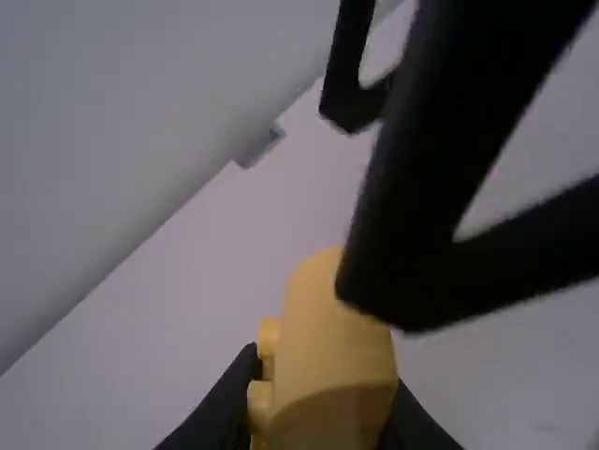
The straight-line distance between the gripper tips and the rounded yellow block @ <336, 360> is 43 millimetres.
